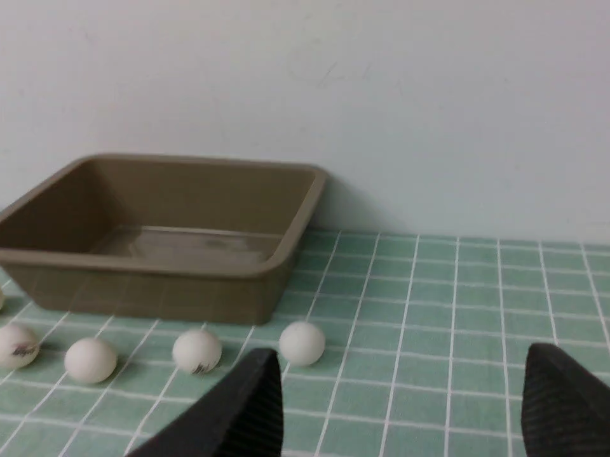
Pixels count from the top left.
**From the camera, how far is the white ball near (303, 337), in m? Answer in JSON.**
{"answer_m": 0.498}

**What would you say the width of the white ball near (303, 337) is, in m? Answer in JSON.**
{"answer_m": 0.038}

